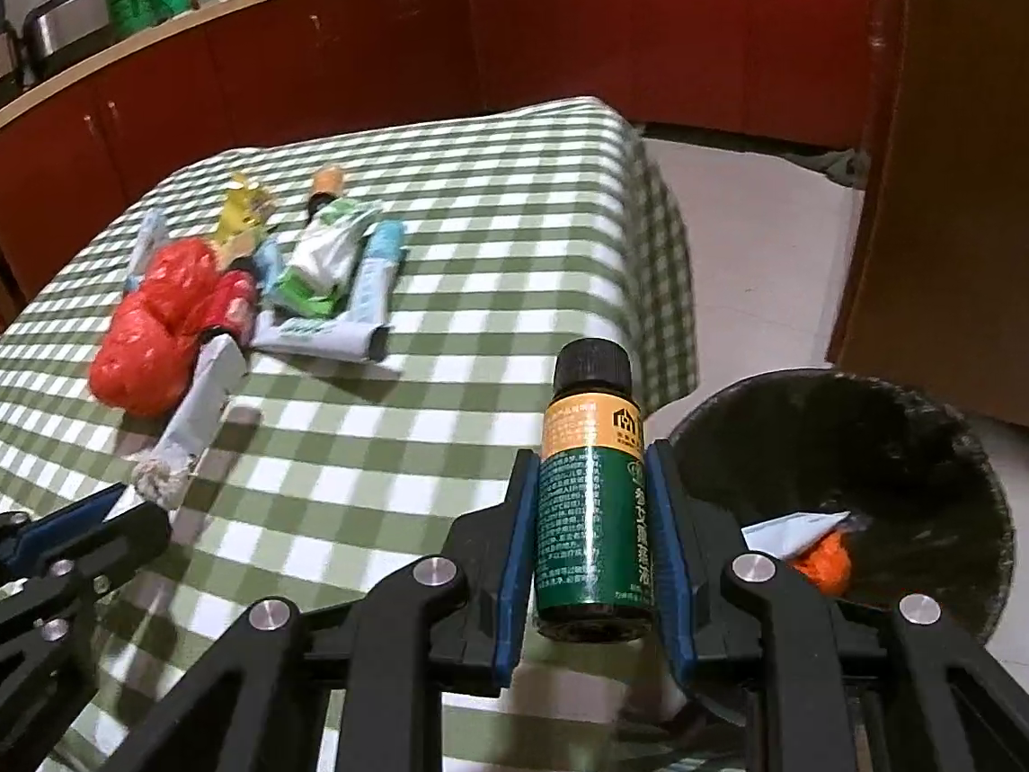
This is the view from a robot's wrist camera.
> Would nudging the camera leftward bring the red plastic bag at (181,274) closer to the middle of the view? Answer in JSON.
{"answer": "yes"}
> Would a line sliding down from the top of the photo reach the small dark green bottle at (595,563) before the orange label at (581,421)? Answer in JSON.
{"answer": "no"}
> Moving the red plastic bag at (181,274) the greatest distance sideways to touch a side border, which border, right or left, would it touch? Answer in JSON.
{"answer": "right"}
